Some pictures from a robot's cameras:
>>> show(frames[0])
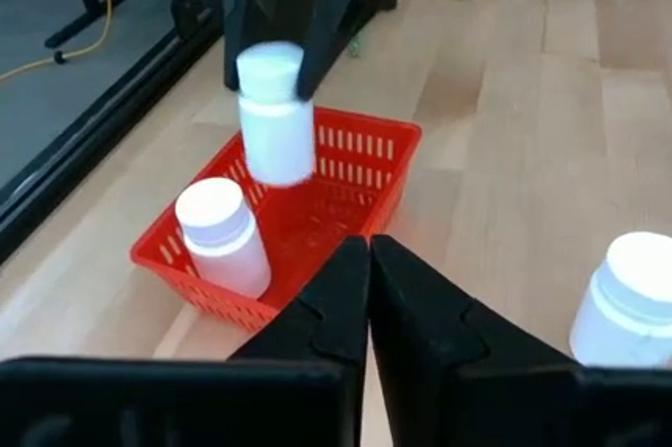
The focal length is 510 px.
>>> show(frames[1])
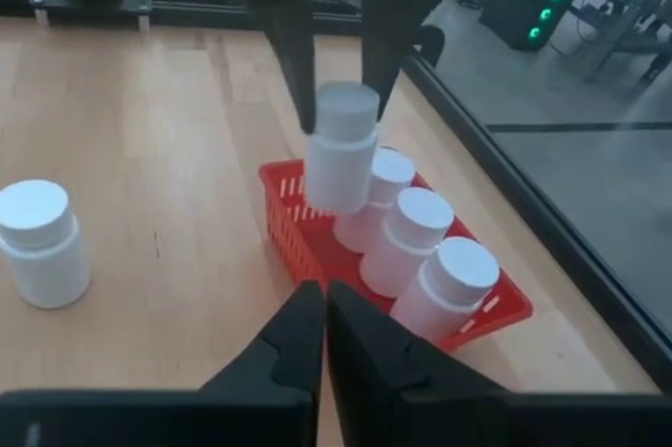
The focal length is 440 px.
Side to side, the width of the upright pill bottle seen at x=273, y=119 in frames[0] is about 38 millimetres.
